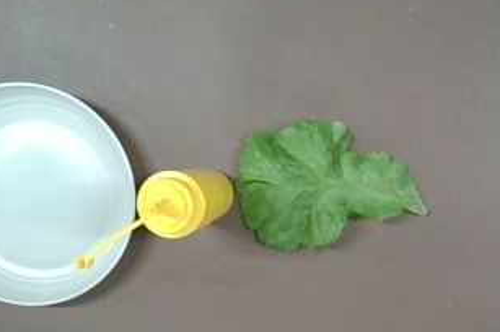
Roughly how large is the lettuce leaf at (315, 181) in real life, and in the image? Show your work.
True size ≈ 14.2 cm
Endpoints: (241, 205), (392, 157)
Size in pixels = √((392 − 241)² + (205 − 157)²) = 158 px
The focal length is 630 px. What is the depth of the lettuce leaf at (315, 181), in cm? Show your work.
Distance = focal length × true size / size in pixels = 630 × 14.2 / 158 = 56.6 cm
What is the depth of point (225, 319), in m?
0.59
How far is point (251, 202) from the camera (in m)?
0.57
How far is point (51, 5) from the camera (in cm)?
55.9
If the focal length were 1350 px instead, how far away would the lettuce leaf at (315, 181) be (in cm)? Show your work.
Distance = focal length × true size / size in pixels = 1350 × 14.2 / 158 = 121.3 cm
